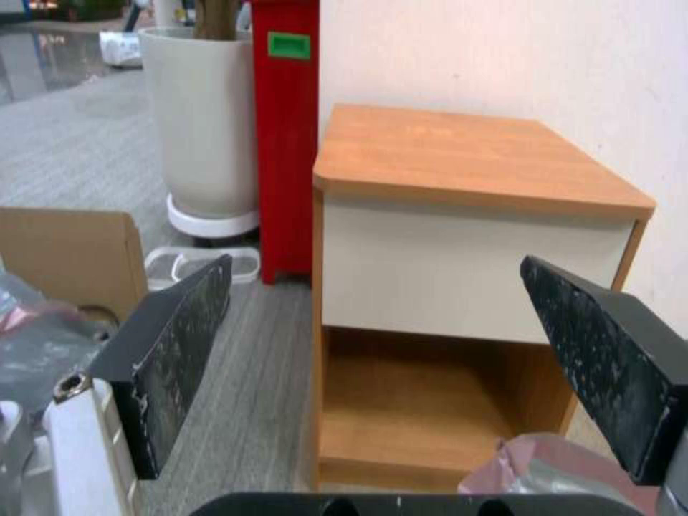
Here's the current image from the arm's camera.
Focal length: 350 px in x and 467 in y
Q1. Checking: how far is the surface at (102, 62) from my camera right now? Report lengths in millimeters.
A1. 3504 millimetres

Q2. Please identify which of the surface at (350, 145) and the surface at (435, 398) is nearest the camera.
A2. the surface at (350, 145)

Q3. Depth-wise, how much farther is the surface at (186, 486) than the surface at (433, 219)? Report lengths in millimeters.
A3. 190 millimetres

